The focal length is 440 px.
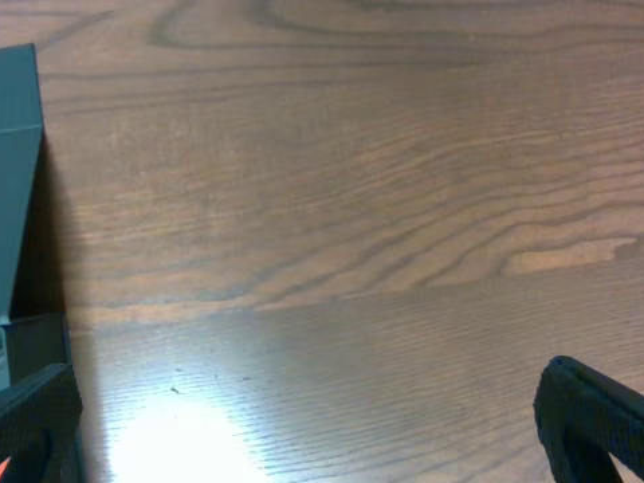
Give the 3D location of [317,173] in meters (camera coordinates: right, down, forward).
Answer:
(-0.005, -0.060, 0.384)

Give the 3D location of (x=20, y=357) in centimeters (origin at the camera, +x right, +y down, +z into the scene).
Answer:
(-21.7, 8.4, 29.3)

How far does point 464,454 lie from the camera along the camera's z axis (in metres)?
0.39

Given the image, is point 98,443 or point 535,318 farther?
point 535,318

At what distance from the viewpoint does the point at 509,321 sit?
0.39 metres

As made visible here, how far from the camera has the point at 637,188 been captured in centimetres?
41.0

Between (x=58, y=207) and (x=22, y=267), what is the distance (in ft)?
0.20

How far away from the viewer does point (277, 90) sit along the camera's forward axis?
1.260 ft

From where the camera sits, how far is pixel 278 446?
0.37 meters

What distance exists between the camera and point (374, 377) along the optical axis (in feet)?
1.25

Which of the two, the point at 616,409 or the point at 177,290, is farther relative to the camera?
the point at 177,290

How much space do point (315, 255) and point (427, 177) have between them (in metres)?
0.12

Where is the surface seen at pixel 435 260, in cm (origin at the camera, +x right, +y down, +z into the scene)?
(9.8, 1.7, 39.1)

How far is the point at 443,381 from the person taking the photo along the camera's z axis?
38.7cm

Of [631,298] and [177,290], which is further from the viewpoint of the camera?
[631,298]

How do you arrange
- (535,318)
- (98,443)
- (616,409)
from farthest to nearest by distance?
(535,318) → (98,443) → (616,409)

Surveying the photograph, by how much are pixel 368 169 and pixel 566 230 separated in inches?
7.21

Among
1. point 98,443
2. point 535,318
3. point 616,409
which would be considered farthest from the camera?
point 535,318

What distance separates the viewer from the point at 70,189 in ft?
1.19

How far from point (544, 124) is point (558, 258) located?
4.72 inches

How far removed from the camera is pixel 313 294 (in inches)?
14.95

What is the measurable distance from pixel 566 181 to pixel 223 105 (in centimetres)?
31.2

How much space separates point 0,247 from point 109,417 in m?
0.17
